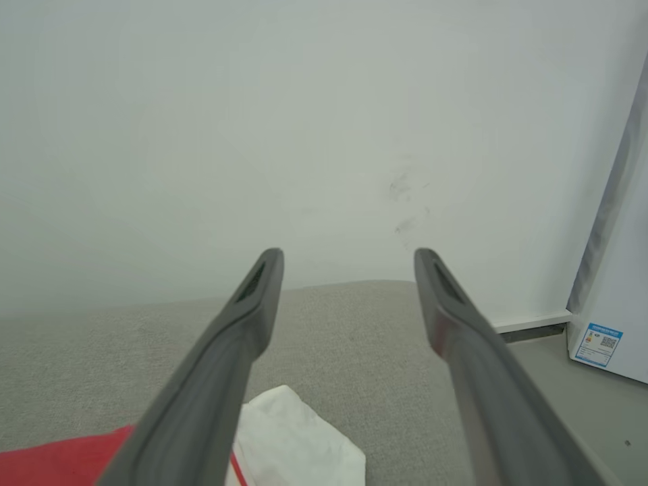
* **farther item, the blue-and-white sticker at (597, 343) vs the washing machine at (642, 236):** the blue-and-white sticker
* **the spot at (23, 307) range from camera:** 60.9 centimeters
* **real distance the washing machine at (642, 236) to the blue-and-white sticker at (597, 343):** 28.2 centimeters
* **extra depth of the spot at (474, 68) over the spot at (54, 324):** 16.4 centimeters
